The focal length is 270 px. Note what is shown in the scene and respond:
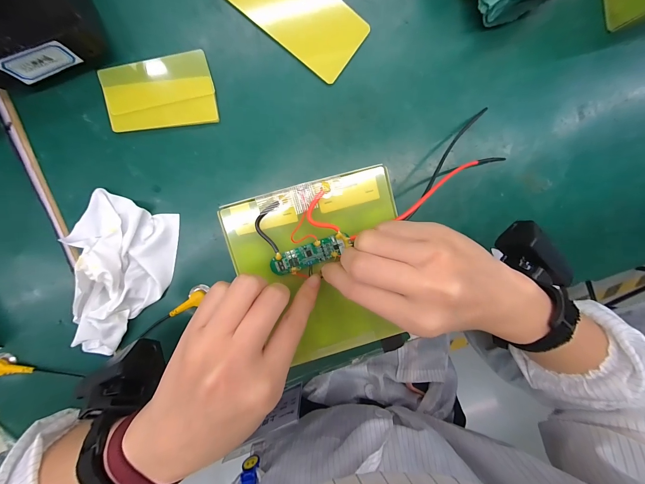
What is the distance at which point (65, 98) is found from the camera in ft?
0.824

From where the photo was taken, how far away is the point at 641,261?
0.323 metres

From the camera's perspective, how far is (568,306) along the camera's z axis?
8.27 inches

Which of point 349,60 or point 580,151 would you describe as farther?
point 580,151

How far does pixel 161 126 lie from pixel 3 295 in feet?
0.767

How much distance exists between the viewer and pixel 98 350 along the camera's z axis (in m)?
0.277

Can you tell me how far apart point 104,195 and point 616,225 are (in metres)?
0.550

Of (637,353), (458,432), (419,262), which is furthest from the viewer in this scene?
(458,432)

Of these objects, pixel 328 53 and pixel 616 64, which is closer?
pixel 328 53

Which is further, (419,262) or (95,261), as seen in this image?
(95,261)

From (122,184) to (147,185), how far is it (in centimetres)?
2.1

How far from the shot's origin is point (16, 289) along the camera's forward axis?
275 mm

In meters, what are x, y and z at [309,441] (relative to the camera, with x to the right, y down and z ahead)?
(-0.014, 0.210, 0.287)

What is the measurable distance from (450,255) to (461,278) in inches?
0.56

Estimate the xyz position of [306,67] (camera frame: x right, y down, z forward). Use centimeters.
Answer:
(-1.6, -17.2, 26.9)

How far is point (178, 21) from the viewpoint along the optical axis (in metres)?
0.251

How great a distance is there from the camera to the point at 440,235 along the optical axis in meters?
0.172

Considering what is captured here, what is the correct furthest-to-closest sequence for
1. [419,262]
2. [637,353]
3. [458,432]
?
[458,432] > [637,353] > [419,262]

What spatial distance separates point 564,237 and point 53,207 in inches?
21.01

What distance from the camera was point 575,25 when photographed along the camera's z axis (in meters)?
0.293

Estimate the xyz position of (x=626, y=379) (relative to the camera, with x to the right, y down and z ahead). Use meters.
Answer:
(0.257, 0.116, 0.230)

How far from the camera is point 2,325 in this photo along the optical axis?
27.6cm

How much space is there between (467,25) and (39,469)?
1.757 feet
